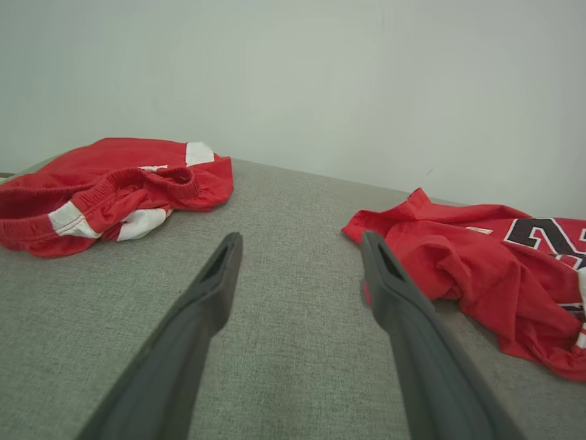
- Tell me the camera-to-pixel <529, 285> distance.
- 21.2 centimetres.
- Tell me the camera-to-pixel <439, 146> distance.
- 58.7 centimetres.
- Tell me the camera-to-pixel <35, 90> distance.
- 56.0 centimetres.
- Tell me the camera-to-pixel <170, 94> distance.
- 55.8 centimetres.
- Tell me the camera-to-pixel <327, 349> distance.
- 19.7 centimetres.
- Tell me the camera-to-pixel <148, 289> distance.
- 21.1 centimetres.
